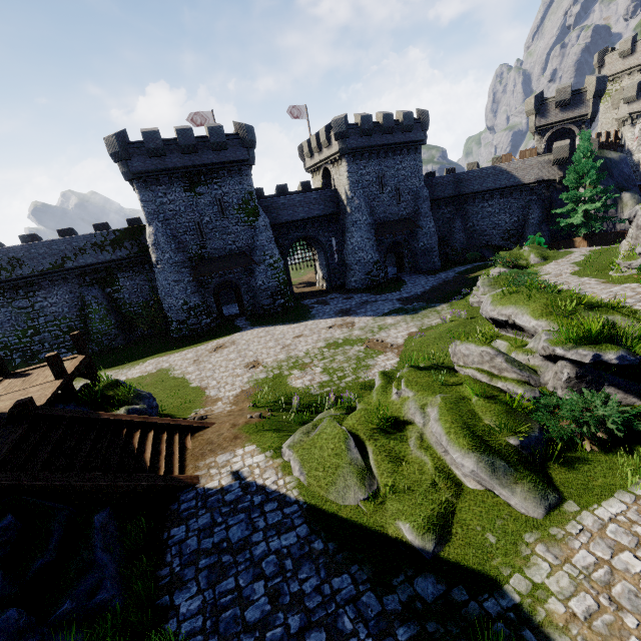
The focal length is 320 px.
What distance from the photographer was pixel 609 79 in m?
45.2

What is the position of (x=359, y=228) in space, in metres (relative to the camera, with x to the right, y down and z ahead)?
(4.19, -9.96, 34.84)

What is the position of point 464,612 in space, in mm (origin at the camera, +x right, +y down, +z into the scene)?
(2235, 4540, 4984)

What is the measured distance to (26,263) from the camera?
88.5 feet

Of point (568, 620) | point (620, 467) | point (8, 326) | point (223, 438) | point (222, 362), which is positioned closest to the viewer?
point (568, 620)

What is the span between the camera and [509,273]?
810 inches

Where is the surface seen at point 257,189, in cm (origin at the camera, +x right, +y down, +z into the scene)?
(-723, -1509, 3700)

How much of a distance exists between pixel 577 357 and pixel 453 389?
310 cm

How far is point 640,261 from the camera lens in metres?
16.0

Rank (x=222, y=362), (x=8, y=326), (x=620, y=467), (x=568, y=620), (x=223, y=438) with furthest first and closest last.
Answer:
(x=8, y=326) → (x=222, y=362) → (x=223, y=438) → (x=620, y=467) → (x=568, y=620)

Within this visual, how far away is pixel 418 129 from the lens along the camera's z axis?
34969 mm

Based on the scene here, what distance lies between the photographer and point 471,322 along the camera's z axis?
19.3 m

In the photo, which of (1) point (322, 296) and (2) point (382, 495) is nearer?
(2) point (382, 495)

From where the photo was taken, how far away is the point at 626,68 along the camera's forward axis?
43.1 m

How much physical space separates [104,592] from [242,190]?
29826 mm

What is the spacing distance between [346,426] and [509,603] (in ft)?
16.0

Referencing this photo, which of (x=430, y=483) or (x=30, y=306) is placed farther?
(x=30, y=306)

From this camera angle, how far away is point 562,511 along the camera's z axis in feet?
19.8

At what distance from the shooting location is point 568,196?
3047cm

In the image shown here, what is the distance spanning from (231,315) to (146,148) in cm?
1582

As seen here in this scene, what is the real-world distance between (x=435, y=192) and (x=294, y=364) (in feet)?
105

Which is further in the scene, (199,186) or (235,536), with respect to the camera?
(199,186)

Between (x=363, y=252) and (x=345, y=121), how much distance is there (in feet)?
41.9
